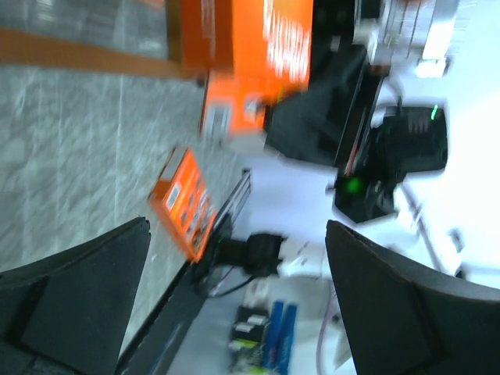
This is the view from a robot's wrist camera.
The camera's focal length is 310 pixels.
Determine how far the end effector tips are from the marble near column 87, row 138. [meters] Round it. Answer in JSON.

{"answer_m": 0.21}

